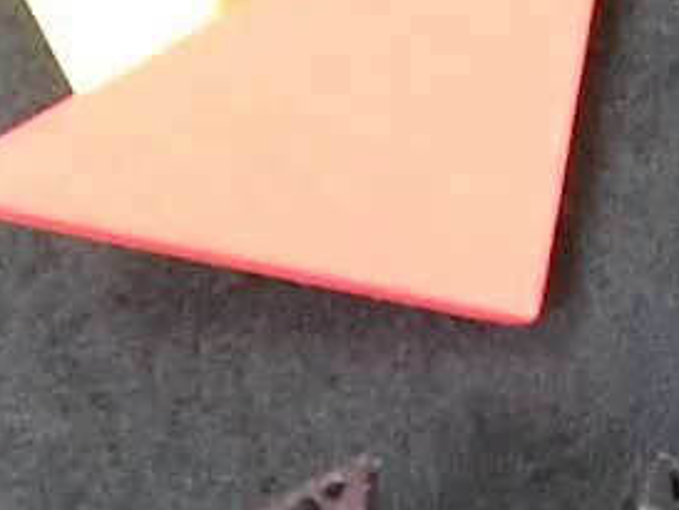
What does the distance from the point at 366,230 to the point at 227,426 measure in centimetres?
3.4

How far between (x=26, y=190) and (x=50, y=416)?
4.0 centimetres

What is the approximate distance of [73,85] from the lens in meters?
0.14

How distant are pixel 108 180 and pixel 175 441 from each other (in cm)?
3.9

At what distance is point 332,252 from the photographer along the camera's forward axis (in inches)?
4.98

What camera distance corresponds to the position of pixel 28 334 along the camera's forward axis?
0.15 meters

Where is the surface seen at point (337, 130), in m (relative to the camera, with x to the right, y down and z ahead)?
(0.000, -0.014, 0.131)

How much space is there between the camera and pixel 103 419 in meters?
0.15

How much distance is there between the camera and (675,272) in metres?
0.14

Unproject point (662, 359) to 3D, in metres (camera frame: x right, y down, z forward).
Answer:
(0.040, 0.013, 0.136)

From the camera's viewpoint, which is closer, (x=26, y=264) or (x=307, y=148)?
(x=307, y=148)

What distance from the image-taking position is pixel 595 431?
0.14 meters

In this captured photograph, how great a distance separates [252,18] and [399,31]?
0.056 feet

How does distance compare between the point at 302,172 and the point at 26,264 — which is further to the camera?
the point at 26,264

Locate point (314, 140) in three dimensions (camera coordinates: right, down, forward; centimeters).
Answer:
(-0.3, -1.3, 13.0)

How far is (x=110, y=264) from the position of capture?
0.15m

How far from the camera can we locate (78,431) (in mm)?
148

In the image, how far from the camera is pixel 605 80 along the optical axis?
141mm
